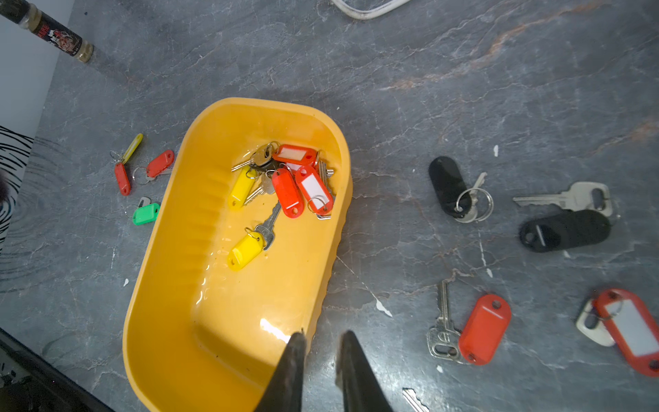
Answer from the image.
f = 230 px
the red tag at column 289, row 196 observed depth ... 23 cm
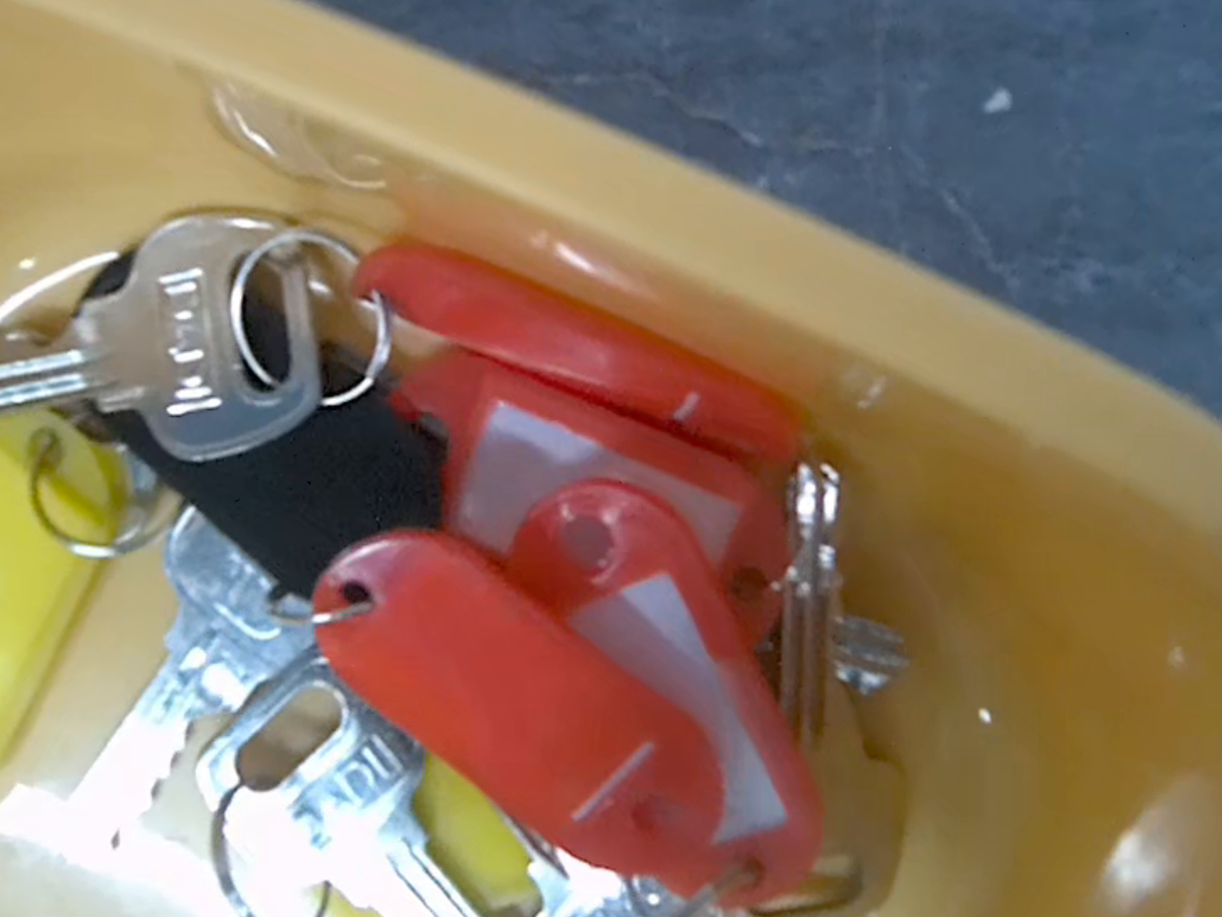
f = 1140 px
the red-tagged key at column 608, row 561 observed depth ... 12 cm
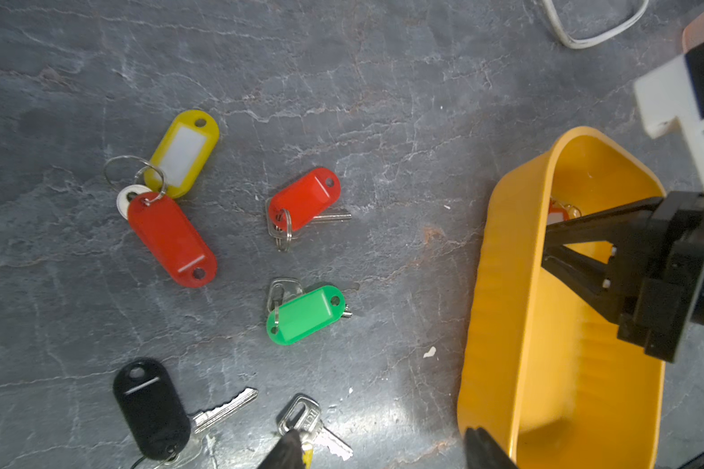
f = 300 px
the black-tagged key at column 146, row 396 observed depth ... 15 cm
